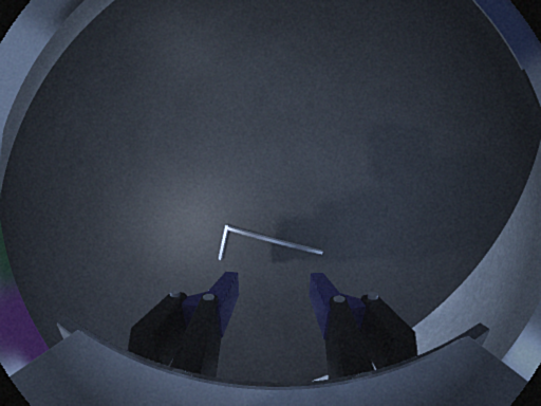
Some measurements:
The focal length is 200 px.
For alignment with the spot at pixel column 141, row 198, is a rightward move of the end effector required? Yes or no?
no
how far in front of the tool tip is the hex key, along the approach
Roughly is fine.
4cm
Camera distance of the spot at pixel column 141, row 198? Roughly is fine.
15cm
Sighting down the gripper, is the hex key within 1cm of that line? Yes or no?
no
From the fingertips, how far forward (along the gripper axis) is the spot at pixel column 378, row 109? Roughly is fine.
4cm
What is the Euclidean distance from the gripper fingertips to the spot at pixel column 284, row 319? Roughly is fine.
7cm
